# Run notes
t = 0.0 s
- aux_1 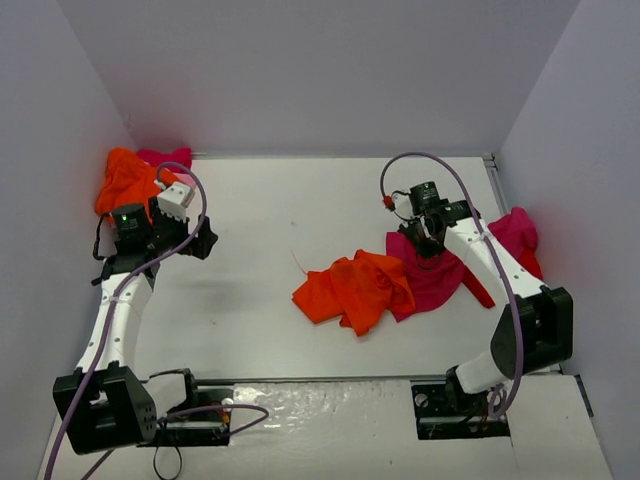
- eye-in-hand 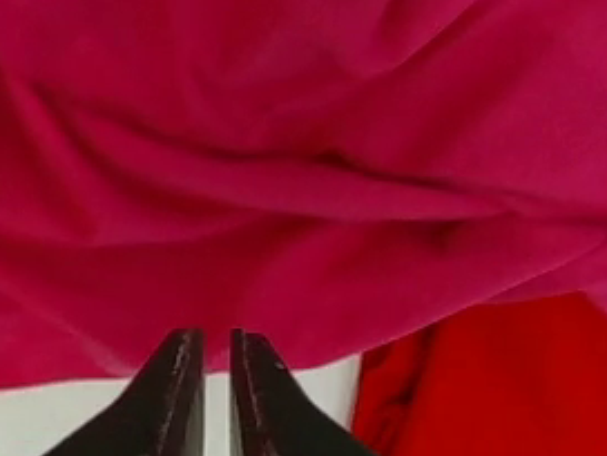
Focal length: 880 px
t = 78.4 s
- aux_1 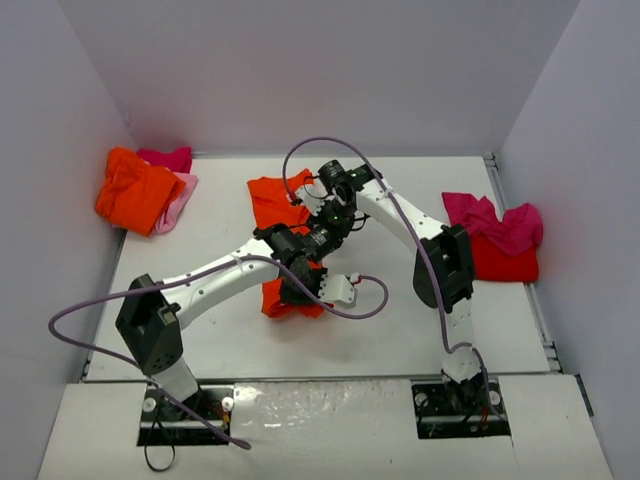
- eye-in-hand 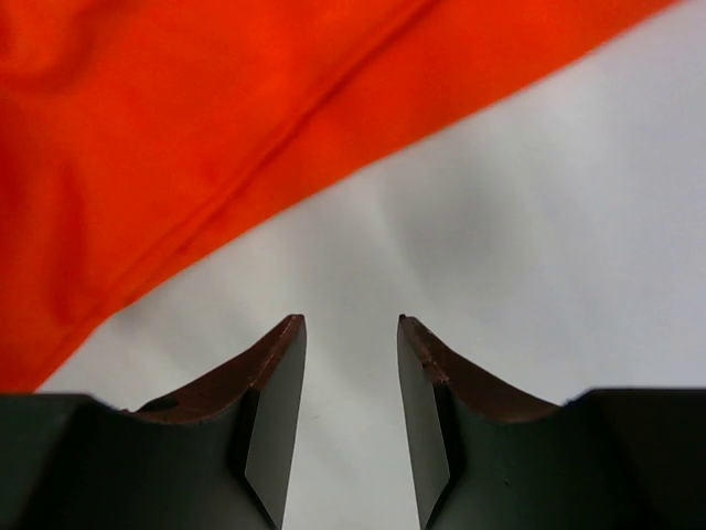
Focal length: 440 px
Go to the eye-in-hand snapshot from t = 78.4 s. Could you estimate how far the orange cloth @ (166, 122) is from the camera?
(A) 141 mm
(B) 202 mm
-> B
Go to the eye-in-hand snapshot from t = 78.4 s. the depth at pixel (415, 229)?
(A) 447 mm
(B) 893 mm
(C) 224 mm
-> C
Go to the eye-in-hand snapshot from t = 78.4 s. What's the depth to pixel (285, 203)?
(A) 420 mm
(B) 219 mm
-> B
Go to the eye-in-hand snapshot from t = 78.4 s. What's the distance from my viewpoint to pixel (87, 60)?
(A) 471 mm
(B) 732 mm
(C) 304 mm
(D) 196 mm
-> D
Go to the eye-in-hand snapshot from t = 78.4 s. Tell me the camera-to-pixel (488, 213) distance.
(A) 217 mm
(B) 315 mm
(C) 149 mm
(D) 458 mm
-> A
